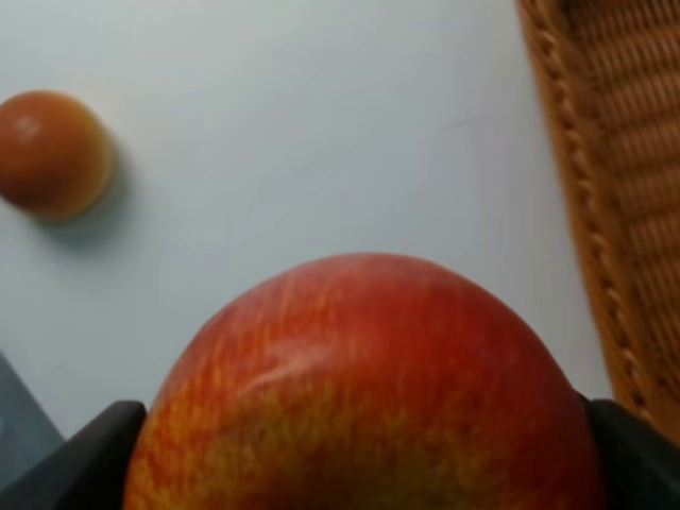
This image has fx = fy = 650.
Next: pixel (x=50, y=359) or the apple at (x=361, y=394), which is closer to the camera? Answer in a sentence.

The apple at (x=361, y=394) is closer to the camera.

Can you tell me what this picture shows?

A red and yellow apple is seen up close between dark gripper fingers over a white surface, with a small round orange-brown object on the left and a brown woven basket on the right.

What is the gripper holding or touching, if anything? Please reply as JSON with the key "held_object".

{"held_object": "red and yellow apple"}

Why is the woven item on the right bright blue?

It's brown, not blue.

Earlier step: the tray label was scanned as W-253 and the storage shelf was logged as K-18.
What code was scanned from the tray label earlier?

The tray label was scanned as W-253.

